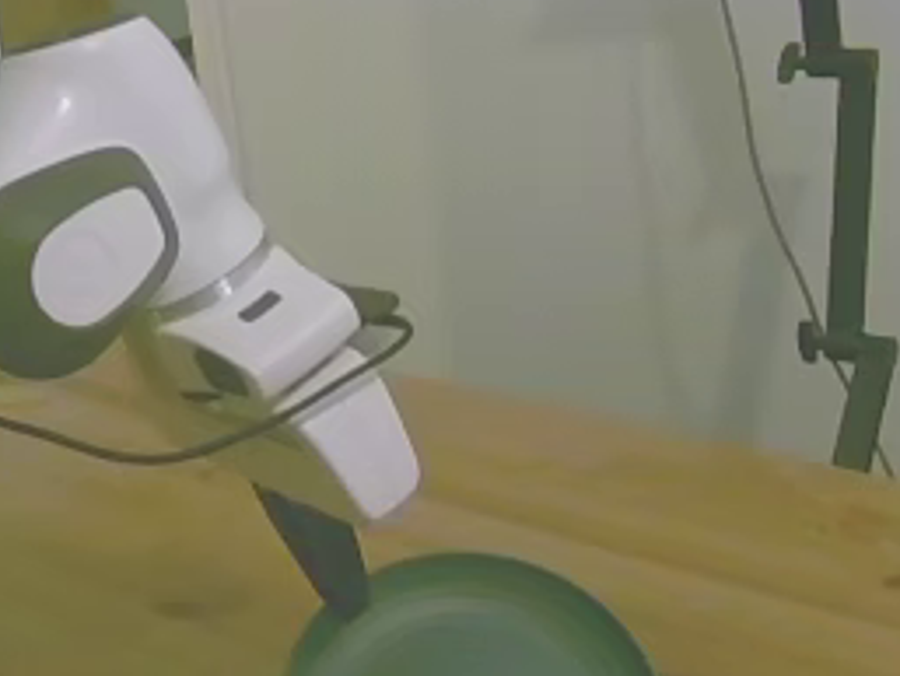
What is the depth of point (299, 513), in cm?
70.3
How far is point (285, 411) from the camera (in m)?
0.612
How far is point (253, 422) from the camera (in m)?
0.673
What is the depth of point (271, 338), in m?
0.616
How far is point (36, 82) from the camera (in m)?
0.600
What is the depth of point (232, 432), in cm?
69.5
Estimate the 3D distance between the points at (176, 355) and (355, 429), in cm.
9.0
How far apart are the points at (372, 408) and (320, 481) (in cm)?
4.7
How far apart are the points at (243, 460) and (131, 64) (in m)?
0.221
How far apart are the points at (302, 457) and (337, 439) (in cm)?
3.6
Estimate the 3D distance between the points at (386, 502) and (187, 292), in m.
0.132
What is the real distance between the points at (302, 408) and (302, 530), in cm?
13.0
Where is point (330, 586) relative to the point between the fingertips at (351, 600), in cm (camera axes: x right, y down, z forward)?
-1.2, -1.3, -1.9
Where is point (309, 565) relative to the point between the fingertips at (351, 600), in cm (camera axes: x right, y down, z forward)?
-2.3, -2.2, -1.1
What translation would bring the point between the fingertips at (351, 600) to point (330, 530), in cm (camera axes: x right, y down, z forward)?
-1.2, -4.6, -3.1
